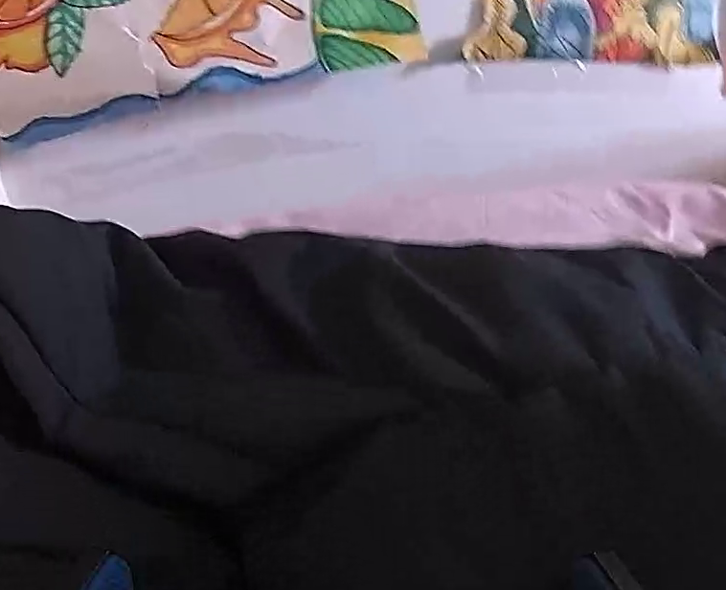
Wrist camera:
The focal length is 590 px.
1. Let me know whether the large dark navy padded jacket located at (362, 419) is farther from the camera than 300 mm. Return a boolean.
False
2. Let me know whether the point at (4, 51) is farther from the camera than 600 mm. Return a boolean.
False
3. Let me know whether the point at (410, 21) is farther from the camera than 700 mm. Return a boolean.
False
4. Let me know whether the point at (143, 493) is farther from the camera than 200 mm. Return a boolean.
False
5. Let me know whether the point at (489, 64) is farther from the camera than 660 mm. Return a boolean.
False
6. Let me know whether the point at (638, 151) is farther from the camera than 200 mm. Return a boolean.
True
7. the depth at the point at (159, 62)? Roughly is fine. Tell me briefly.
That's 292 mm.
